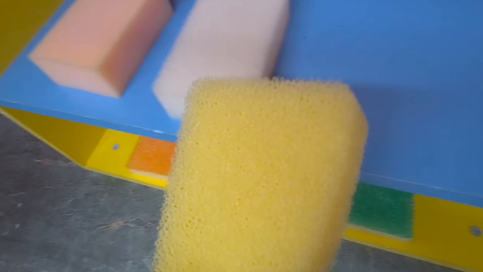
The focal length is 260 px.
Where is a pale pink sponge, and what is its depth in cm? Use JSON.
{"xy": [91, 52], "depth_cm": 19.4}
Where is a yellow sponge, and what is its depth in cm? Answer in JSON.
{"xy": [264, 174], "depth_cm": 9.4}
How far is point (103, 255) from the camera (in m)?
0.311
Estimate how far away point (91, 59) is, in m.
0.191
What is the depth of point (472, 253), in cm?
24.4
